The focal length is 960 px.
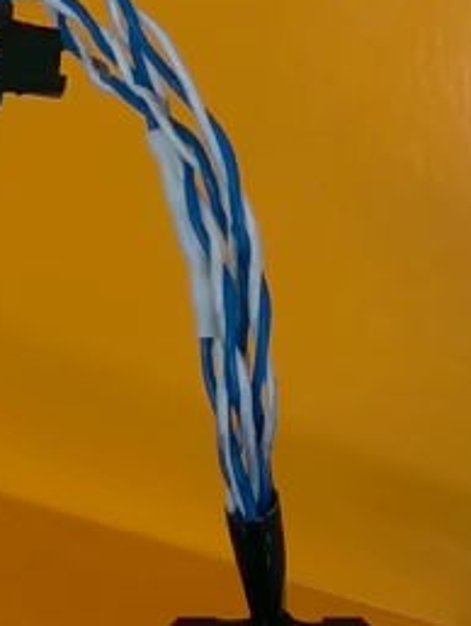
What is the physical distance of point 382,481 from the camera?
31.4cm

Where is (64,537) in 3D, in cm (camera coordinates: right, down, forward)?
(-5.0, 6.5, 29.5)

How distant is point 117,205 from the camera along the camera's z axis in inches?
10.70

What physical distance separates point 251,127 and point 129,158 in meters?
0.04

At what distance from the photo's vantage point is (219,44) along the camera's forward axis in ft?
0.85

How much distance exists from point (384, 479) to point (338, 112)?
0.393 ft

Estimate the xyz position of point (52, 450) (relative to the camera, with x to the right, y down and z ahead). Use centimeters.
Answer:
(-5.4, 4.0, 29.6)

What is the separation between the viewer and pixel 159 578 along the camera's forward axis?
0.975 feet

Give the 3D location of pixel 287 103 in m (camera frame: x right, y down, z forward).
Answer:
(0.015, -0.060, 0.267)

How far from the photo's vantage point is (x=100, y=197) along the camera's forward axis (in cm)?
27.0

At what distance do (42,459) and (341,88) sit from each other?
141 millimetres

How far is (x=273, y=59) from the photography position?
0.26 m

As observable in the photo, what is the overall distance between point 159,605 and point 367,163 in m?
0.14

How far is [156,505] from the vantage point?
1.007 ft

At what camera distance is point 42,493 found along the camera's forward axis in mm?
301

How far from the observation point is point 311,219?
28.0 cm

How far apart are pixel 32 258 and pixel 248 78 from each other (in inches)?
3.13
